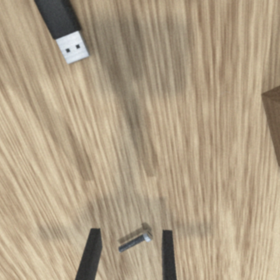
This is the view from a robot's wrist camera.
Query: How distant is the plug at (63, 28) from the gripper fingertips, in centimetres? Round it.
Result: Approximately 12 centimetres
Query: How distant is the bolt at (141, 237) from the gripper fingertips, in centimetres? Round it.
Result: Approximately 5 centimetres
